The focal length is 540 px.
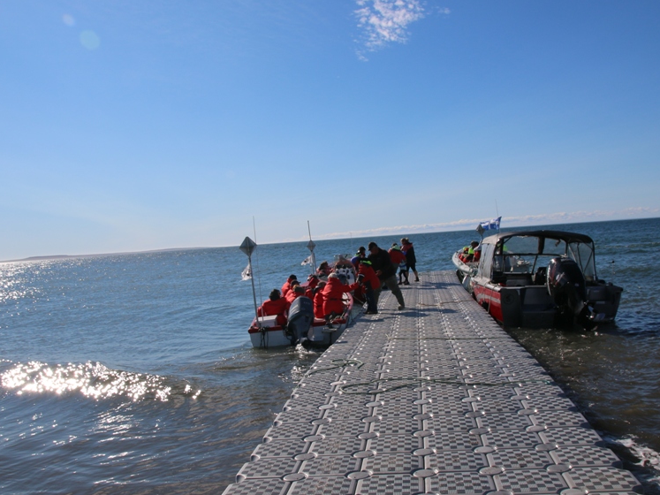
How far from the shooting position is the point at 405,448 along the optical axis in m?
4.37

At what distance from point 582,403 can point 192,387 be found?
649 centimetres

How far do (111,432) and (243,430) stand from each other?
2.08 metres

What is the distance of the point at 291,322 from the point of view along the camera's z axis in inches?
467

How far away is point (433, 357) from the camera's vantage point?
7.68m

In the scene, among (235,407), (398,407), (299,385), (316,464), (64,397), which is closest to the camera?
(316,464)

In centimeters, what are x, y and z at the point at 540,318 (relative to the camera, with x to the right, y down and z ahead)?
(461, 157, 1170)

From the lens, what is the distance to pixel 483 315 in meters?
11.3

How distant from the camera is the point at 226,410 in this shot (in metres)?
8.14

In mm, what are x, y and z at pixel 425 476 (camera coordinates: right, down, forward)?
(687, 1652, 3811)

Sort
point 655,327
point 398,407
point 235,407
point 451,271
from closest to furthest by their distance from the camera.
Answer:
point 398,407 → point 235,407 → point 655,327 → point 451,271

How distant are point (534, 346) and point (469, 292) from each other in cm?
551

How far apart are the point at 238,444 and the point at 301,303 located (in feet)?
18.0

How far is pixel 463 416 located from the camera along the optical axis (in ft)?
16.7

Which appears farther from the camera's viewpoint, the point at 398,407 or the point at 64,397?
the point at 64,397

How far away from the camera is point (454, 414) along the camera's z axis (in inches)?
204

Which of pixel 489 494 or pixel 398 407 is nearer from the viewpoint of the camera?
pixel 489 494

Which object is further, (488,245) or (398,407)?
(488,245)

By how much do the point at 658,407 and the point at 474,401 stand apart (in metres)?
3.01

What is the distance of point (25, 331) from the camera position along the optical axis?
21.4 meters

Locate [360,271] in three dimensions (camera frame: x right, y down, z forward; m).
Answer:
(0.74, 0.59, 12.82)

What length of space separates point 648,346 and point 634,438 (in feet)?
18.3

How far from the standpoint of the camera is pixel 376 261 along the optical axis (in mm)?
13064
